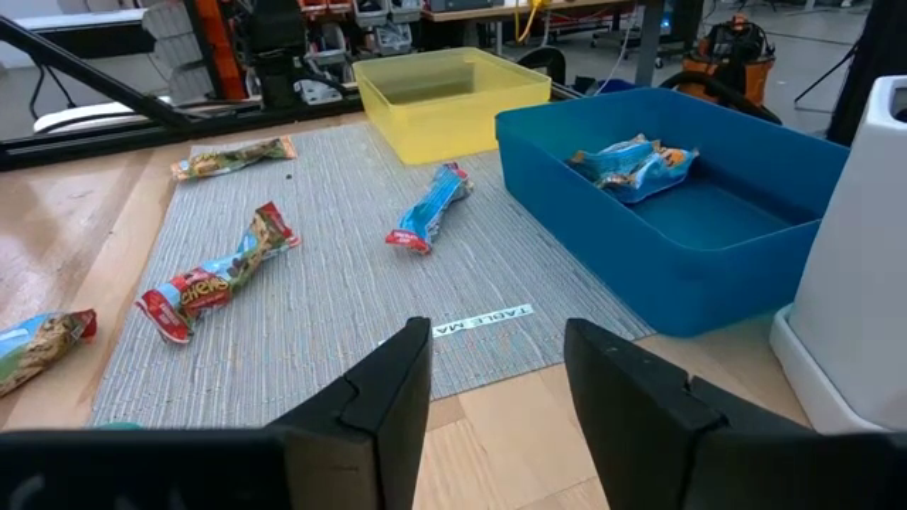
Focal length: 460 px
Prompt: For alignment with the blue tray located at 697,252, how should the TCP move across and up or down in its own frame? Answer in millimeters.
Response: right by 109, down by 21

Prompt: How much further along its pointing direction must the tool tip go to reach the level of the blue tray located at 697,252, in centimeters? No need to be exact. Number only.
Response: 12

